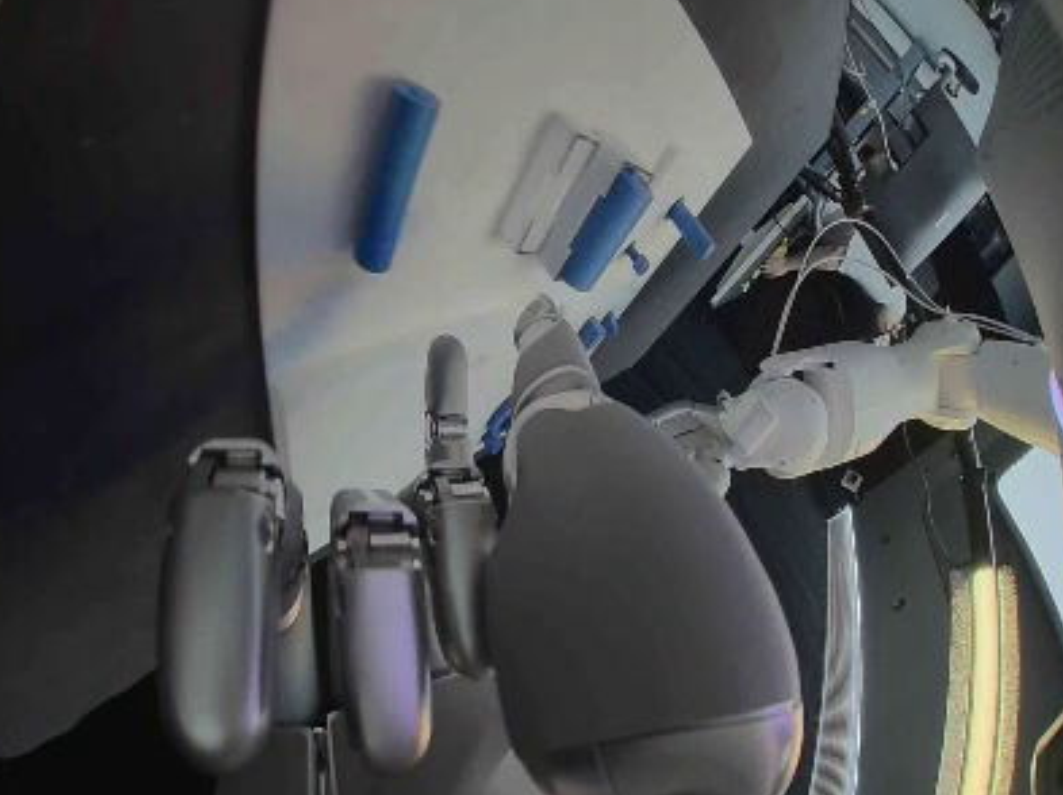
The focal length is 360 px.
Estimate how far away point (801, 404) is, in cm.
29.7
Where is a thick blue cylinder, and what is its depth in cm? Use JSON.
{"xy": [412, 114], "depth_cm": 7.7}
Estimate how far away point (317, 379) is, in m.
0.153
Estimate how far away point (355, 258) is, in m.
0.109
